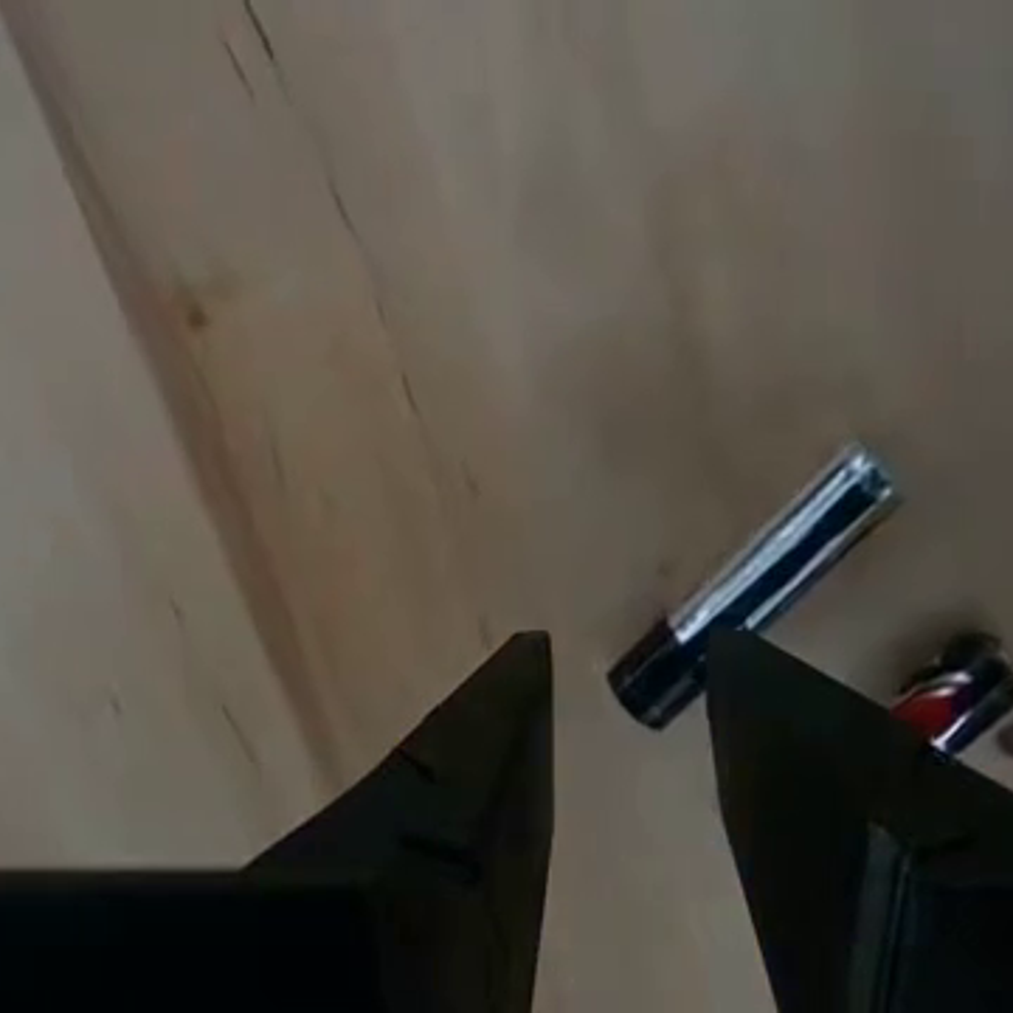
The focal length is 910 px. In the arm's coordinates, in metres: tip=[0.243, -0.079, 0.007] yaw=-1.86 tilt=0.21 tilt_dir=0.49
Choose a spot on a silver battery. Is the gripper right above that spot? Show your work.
Silver battery: pixel (758, 586)
Going straight down, the gripper lands at: (625, 641)
Error right in the image ~ 0.017 m
Error up in the image ~ 0.009 m
Image right, in the arm's axes = (cos(yaw), sin(yaw)) = (cos(-1.86), sin(-1.86)) = (-0.285, -0.958)
Image up, in the arm's axes = (-sin(yaw), cos(yaw)) = (0.958, -0.285)
Move = error right * image right + error up * image up = 0.017 * (-0.285, -0.958) + 0.009 * (0.958, -0.285) = (0.004, -0.019) m
New position = tip + move = (0.243, -0.079) + (0.004, -0.019) = (0.247, -0.098) m
Length of the move = sqrt(0.004**2 + (-0.019)**2) = 0.019 m
Lined up (within 0.02 m)? 0.019 < 0.02, so yes
